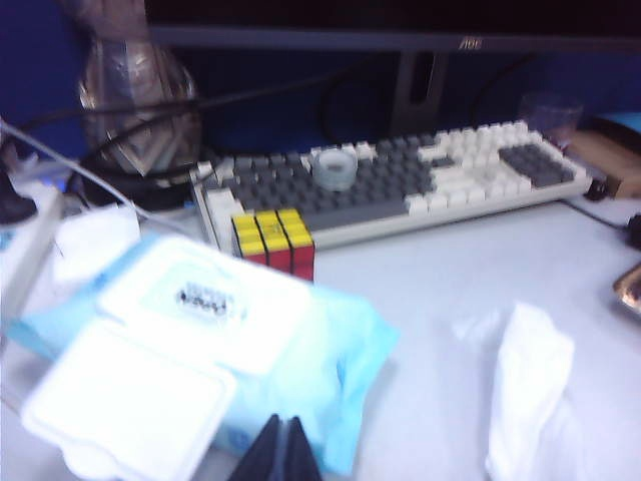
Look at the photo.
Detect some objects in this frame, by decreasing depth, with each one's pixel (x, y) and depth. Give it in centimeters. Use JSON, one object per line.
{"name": "clear plastic cup", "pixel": [556, 117], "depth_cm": 58.1}
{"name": "computer keyboard", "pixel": [410, 182], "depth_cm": 48.4}
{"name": "tape roll", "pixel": [335, 169], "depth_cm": 47.8}
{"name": "computer monitor", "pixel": [423, 32], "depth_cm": 43.9}
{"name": "white paper piece", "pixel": [86, 244], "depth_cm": 42.2}
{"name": "rubik's cube", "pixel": [279, 239], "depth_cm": 35.1}
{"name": "crumpled white tissue", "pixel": [535, 361], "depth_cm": 29.4}
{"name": "blue wet wipes pack", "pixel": [323, 375], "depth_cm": 26.2}

